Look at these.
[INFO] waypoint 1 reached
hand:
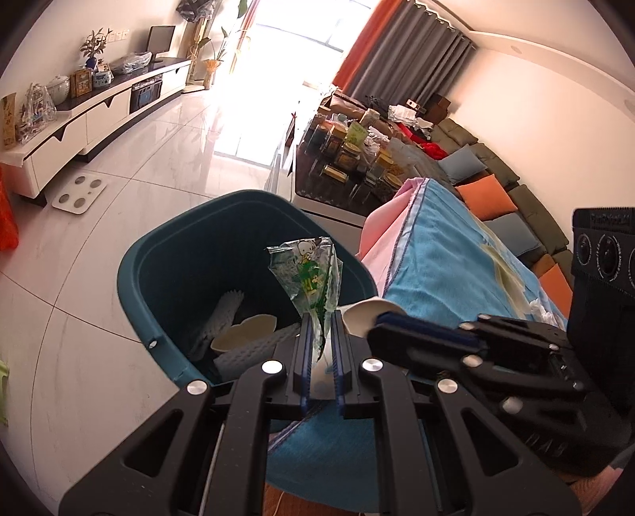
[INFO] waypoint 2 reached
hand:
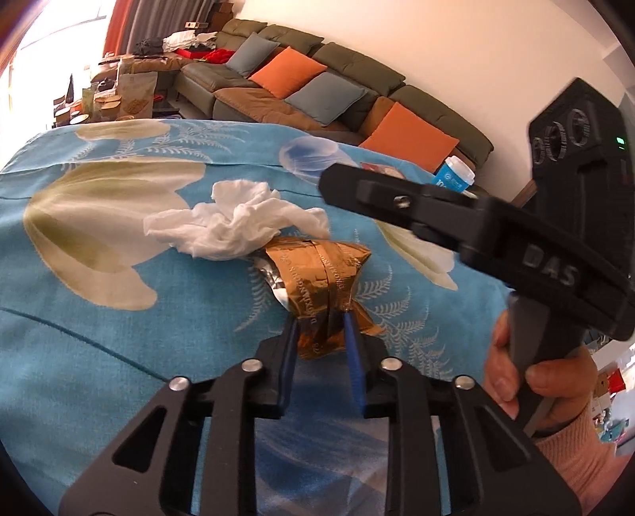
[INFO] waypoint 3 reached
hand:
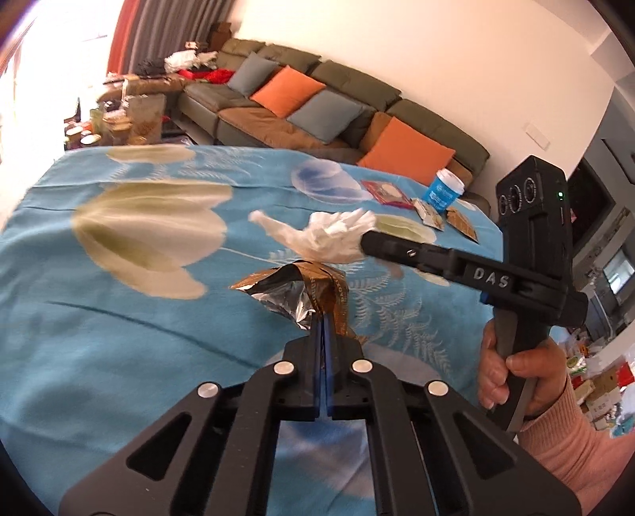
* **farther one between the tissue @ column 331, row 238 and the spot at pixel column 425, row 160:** The spot at pixel column 425, row 160
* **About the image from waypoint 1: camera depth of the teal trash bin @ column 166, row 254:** 0.19 m
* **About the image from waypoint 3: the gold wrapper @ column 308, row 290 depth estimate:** 0.12 m
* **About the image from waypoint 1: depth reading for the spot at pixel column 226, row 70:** 2.42 m
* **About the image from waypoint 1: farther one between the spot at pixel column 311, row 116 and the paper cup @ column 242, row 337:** The spot at pixel column 311, row 116
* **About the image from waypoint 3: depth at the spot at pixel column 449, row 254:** 0.12 m
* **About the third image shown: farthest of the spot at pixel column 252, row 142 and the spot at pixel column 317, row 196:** The spot at pixel column 252, row 142
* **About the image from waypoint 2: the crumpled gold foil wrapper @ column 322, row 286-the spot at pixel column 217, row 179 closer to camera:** The crumpled gold foil wrapper @ column 322, row 286
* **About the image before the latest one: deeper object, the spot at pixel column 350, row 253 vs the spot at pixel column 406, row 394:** The spot at pixel column 350, row 253
